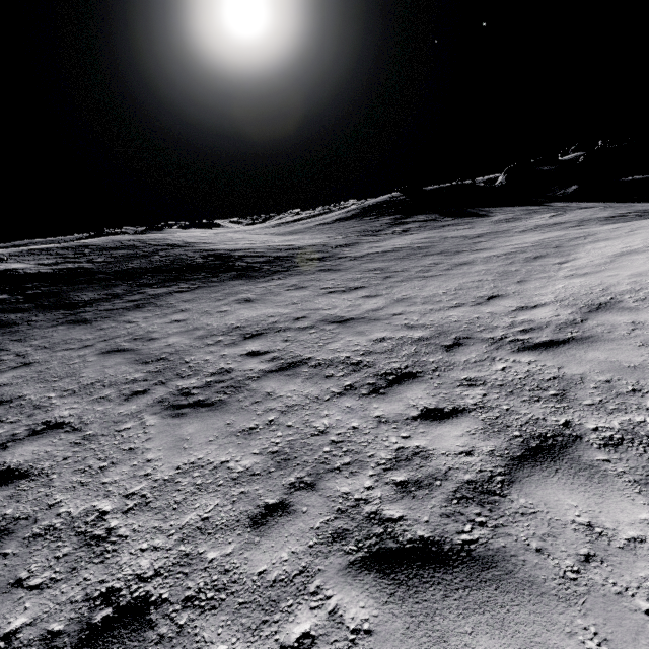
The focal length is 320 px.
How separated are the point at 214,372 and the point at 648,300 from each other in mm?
7947

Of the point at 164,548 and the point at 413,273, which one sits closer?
the point at 164,548

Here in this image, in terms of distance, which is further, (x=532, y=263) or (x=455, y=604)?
(x=532, y=263)

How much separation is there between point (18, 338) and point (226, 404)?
30.9ft

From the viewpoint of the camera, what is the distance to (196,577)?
2703 mm

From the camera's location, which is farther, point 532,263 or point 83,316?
point 83,316

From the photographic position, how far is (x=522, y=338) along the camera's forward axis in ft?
18.2

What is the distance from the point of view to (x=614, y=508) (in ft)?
8.37

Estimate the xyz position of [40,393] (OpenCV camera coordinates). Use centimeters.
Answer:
(-571, 140, 652)

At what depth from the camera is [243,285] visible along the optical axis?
13.0 m

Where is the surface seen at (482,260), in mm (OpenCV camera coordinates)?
(5539, -2262, 11398)

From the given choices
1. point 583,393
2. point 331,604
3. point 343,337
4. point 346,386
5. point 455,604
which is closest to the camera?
point 455,604

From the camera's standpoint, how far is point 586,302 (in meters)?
6.25

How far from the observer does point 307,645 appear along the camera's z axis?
2.13 metres

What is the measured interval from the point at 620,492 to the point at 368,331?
4866mm

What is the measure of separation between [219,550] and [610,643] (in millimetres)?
2779

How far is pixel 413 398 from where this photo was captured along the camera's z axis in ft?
15.0

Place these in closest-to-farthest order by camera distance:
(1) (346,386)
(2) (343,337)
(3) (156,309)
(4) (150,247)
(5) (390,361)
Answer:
(1) (346,386)
(5) (390,361)
(2) (343,337)
(3) (156,309)
(4) (150,247)

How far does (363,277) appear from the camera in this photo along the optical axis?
11.8 metres

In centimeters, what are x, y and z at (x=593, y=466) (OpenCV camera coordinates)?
(244, 129, 294)

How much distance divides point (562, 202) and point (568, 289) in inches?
976

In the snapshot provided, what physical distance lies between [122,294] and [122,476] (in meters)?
11.7

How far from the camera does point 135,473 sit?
4027 mm
